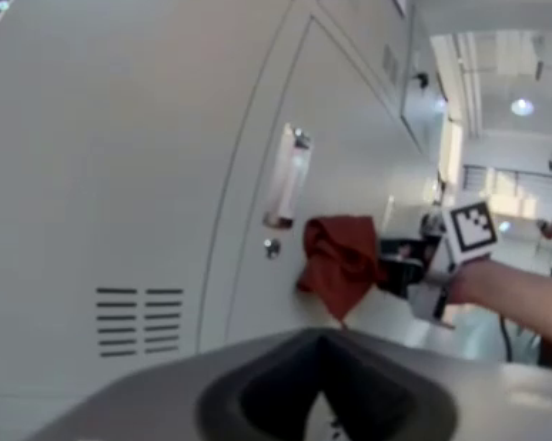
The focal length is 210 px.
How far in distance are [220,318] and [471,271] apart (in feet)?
0.906

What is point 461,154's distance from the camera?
14.949 ft

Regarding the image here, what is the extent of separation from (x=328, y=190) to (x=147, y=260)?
0.708 feet

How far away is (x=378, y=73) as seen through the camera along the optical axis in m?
0.308

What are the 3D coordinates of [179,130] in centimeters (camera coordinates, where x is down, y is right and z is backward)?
(-6.7, -7.5, -15.4)

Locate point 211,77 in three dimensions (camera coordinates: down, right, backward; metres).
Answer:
(-0.116, -0.056, -0.159)

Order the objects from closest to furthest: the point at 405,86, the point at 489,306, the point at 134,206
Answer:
the point at 134,206 → the point at 489,306 → the point at 405,86

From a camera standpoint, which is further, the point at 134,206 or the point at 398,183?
the point at 398,183

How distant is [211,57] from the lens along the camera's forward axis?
0.154 meters

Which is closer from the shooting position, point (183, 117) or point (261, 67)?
point (183, 117)

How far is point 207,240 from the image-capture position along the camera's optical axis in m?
0.184

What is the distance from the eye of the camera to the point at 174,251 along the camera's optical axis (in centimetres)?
16.8

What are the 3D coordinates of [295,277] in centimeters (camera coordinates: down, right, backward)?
(7.1, 2.4, -26.2)

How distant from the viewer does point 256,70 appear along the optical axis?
18.0cm

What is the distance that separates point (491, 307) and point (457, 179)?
611.1 cm

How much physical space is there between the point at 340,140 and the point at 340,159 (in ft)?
0.083

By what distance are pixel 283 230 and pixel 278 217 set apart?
0.016 meters

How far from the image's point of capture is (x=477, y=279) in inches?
6.79

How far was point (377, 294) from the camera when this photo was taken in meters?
0.449

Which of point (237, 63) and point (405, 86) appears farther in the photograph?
point (405, 86)

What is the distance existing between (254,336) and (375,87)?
1.373 feet

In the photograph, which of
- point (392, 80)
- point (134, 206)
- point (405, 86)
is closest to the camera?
point (134, 206)

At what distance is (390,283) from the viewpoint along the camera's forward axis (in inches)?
10.22
